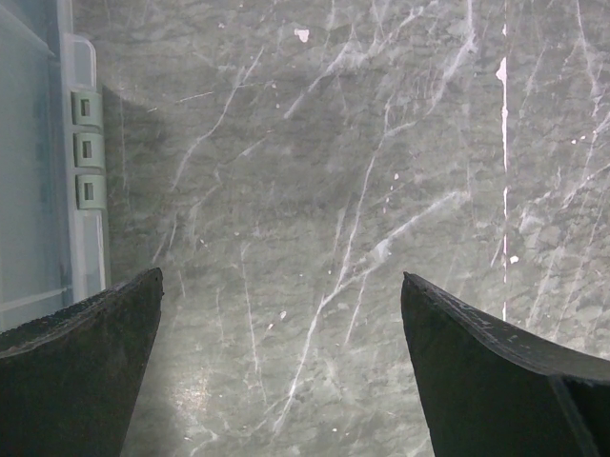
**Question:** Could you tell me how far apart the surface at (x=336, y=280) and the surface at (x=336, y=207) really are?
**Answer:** 0.058 m

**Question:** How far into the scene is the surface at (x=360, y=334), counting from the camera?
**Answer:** 0.331 m

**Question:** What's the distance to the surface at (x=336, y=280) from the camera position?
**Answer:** 0.328 m

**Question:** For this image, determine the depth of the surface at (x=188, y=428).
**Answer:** 0.305 m

